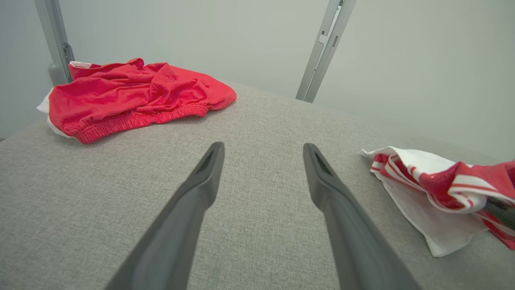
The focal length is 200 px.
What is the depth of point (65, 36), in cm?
76.9
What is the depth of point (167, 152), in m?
0.24
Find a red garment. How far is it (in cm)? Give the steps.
Pixel: (120, 97)
Edges: (49, 106), (231, 89)
Size in pixels = sqrt((231 - 49)^2 + (106 - 89)^2) = 183 px
True size: about 25.5 cm
Distance from the camera = focal length * true size / size in pixels = 200 * 25.5 / 183 = 27.9 cm
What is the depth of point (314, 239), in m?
0.20
